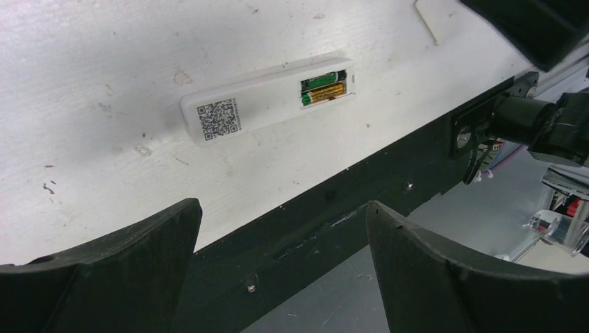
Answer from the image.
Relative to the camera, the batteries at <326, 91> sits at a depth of 10.1 inches.
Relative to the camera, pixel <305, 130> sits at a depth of 11.2 inches.
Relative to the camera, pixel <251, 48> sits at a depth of 9.0 inches.
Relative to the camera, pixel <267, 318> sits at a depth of 14.1 inches.
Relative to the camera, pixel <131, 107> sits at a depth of 8.0 inches.
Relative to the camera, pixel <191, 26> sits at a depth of 8.0 inches.
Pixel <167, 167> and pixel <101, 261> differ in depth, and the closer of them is pixel <101, 261>.
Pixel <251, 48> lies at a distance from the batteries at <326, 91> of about 2.8 inches.
